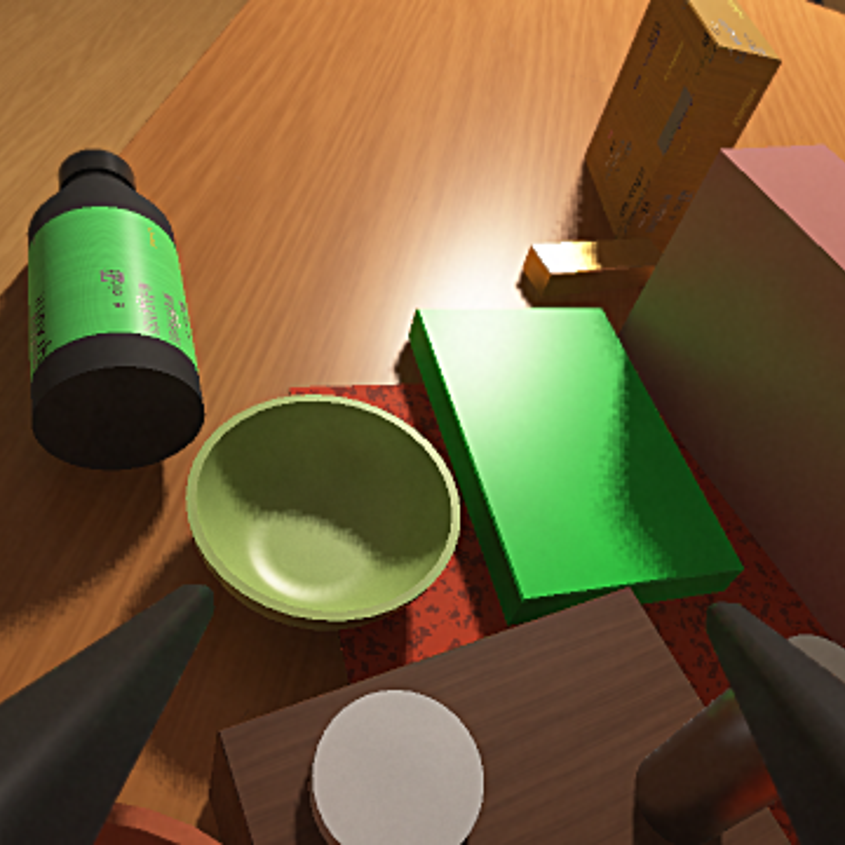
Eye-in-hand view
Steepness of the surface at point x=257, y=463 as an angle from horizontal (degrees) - 52°
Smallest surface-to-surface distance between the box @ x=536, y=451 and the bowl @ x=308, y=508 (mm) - 19 mm
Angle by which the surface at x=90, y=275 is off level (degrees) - 13°
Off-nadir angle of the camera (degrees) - 43°
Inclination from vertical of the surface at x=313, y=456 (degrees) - 43°
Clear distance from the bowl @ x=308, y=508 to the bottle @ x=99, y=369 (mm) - 10 mm
